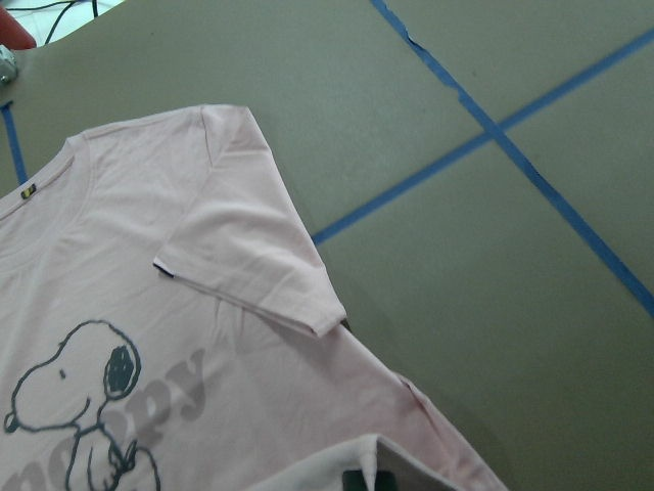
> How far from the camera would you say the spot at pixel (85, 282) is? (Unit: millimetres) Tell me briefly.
Measured from the camera, the spot at pixel (85, 282) is 388 mm away.
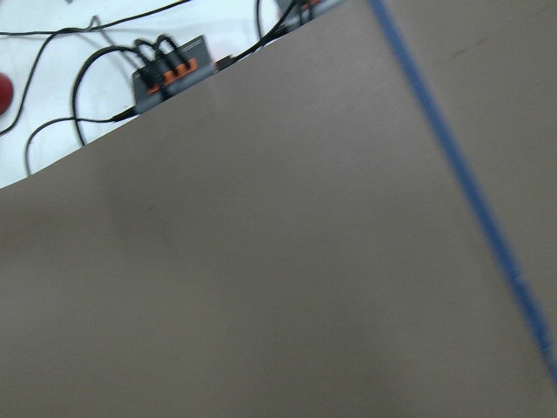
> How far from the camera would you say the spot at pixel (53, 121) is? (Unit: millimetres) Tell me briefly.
Measured from the camera, the spot at pixel (53, 121) is 486 mm away.
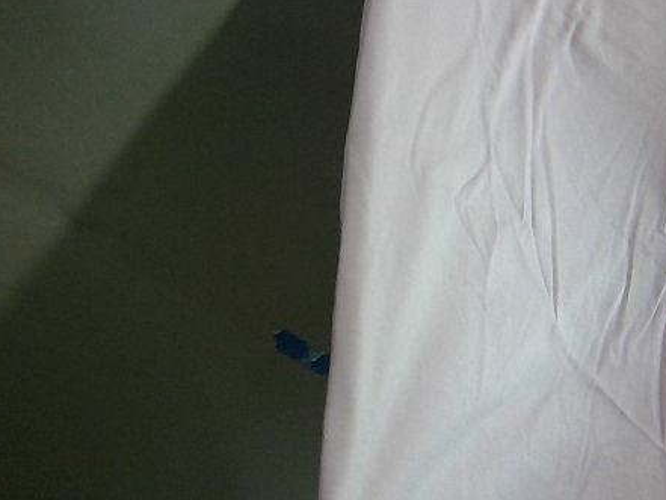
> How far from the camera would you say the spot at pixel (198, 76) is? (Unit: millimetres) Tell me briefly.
Measured from the camera, the spot at pixel (198, 76) is 295 mm away.
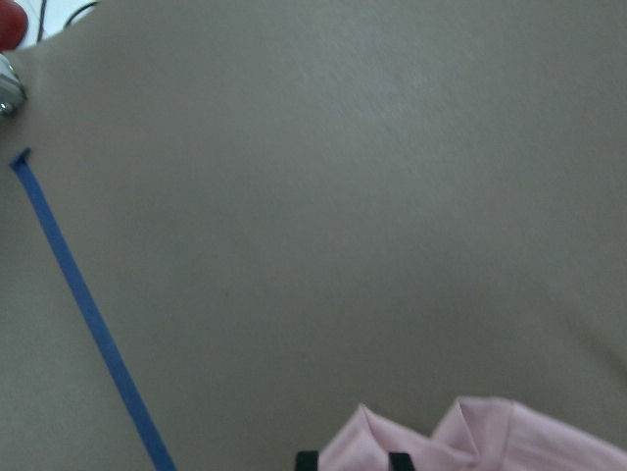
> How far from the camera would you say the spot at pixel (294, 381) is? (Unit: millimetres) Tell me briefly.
Measured from the camera, the spot at pixel (294, 381) is 221 mm away.
